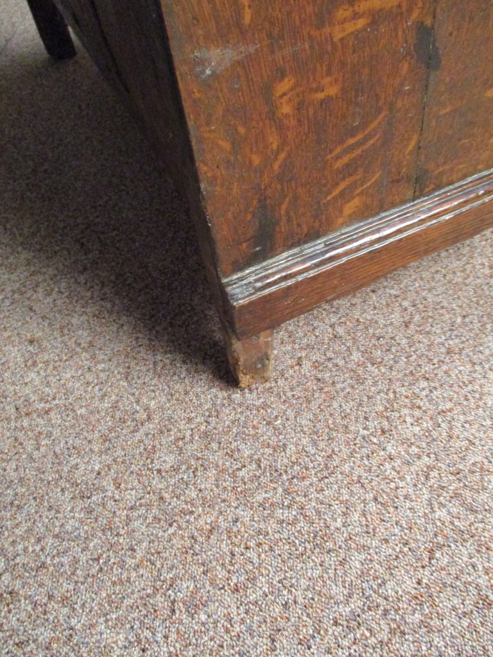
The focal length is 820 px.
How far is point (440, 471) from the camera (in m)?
0.894
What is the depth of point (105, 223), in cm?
126.6
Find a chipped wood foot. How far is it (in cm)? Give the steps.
Location: (250, 357)
Edge pixels: (249, 337), (251, 385)
Size in pixels = √((251 − 249)² + (385 − 337)²) = 48 px
Actual size ≈ 5.5 cm
Depth = focal length × actual size ÷ size in pixels = 820 × 5.5 ÷ 48 = 94.0 cm
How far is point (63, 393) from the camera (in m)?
1.030
